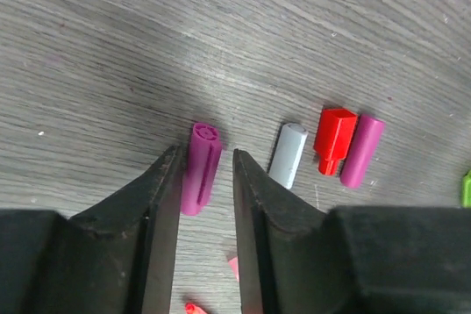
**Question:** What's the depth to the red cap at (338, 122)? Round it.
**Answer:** 16 cm

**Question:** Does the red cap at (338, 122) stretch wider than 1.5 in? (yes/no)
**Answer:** no

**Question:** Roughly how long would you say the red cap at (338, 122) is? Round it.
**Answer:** 3 cm

